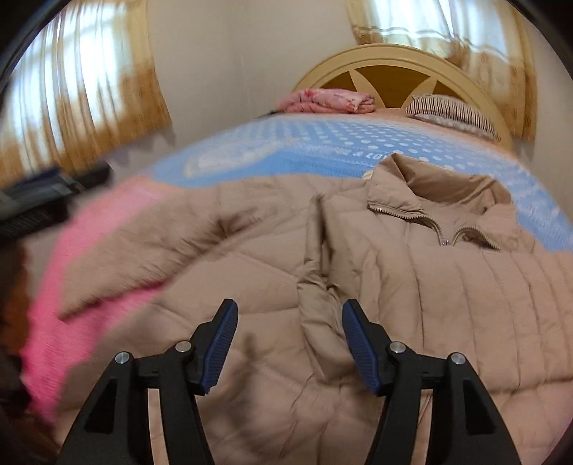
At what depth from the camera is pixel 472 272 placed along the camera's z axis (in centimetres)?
18.1

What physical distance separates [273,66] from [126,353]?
2291mm

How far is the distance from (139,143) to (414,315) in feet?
6.106

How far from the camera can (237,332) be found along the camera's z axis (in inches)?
5.97

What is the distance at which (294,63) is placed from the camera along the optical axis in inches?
56.68

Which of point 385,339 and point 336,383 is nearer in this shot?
point 385,339

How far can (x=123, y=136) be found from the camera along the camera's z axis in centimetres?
108.9

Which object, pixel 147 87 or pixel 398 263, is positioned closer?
pixel 398 263

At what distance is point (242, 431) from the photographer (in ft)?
0.318

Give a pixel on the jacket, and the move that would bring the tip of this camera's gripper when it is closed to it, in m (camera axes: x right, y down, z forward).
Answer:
(429, 286), offset (0.136, 0.001, 0.050)

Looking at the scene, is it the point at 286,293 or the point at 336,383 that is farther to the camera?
the point at 286,293

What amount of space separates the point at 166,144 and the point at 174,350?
1898 mm

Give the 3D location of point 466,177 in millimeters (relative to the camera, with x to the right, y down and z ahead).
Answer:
(305, -119, 271)

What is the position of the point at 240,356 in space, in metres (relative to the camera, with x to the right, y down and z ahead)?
(-0.033, 0.076, 0.136)

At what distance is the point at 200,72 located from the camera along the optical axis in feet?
4.488

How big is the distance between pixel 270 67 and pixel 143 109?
121.8 cm

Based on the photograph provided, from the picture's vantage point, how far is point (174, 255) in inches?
10.27

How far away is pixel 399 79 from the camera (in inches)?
42.12
